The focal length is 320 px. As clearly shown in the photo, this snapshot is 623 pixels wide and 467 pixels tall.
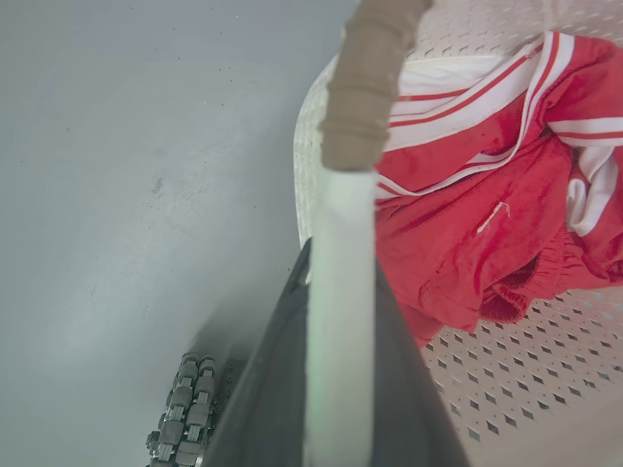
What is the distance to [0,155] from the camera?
0.382 metres

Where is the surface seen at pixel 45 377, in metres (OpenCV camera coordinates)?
(-0.357, 0.194, 0.454)

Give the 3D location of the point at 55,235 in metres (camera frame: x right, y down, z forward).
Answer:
(-0.309, 0.003, 0.410)

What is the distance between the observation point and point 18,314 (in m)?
0.438

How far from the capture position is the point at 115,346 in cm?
45.1

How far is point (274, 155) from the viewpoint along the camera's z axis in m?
0.366

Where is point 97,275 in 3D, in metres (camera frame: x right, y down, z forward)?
(-0.272, 0.053, 0.432)

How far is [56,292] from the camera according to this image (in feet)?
1.431

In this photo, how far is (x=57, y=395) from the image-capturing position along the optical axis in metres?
0.456

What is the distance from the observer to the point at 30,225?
1.346 feet

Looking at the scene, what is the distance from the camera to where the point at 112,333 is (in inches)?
17.68

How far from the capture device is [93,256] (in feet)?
1.389
